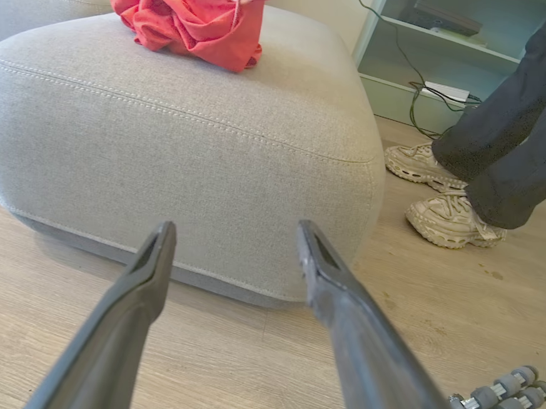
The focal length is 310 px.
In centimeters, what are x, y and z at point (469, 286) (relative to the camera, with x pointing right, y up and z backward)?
(45.6, -19.3, -75.7)

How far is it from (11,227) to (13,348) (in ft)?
0.80

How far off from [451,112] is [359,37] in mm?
529

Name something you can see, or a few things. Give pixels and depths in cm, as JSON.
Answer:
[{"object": "seat", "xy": [173, 145], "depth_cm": 33.7}]

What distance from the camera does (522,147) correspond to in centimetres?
72.4

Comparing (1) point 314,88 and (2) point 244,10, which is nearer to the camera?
(2) point 244,10

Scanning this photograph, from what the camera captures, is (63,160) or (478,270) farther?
(478,270)

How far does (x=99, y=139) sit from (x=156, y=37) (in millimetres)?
144

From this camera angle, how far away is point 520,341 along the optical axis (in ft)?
2.20

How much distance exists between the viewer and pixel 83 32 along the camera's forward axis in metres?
0.38

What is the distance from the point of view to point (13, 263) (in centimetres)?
48.5

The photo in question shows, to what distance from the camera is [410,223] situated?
2.916ft

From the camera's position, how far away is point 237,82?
36.3 centimetres

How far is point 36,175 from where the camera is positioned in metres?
0.37

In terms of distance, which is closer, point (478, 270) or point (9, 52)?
point (9, 52)

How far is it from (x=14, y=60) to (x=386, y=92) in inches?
54.89

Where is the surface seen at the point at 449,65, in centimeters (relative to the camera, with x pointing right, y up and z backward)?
(77.0, 61.4, -137.1)

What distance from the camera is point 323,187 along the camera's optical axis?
350 millimetres
